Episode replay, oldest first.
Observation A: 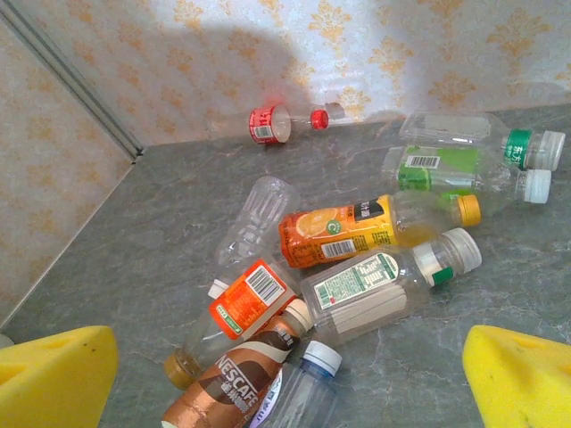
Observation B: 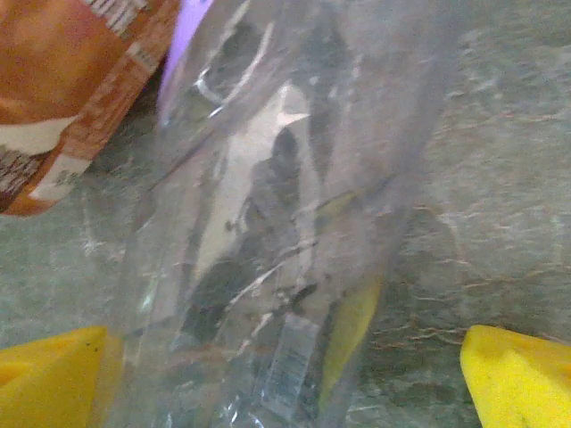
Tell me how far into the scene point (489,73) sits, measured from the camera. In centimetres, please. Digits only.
9.2

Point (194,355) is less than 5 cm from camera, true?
nope

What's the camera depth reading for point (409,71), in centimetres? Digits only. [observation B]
9.7

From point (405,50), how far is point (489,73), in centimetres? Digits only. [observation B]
2.3

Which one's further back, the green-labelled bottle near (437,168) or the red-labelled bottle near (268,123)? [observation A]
red-labelled bottle

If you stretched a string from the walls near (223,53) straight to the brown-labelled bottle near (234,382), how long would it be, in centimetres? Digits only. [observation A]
48.3

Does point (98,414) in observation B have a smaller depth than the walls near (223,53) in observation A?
yep

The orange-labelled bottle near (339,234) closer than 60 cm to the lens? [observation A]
yep

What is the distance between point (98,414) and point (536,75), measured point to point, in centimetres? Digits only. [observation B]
13.9

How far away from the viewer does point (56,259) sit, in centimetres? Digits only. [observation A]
64.5

